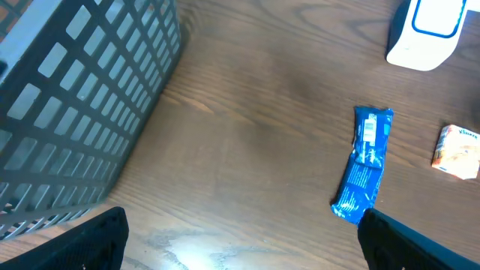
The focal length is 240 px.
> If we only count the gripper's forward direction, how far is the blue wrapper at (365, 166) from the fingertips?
Along the gripper's pointing direction, the blue wrapper at (365, 166) lies ahead of the fingertips by 24.6 cm.
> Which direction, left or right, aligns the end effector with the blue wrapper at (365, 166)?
Measured against the claw, the blue wrapper at (365, 166) lies right.
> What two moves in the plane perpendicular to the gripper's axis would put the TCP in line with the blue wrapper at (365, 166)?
The in-plane displacement from the gripper axis to the blue wrapper at (365, 166) amounts to 19.2 cm right and 13.6 cm down.
